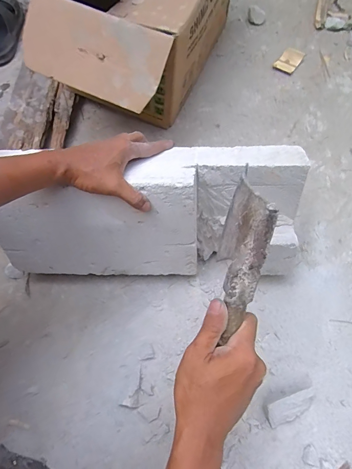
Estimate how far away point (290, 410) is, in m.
0.467
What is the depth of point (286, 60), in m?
0.814
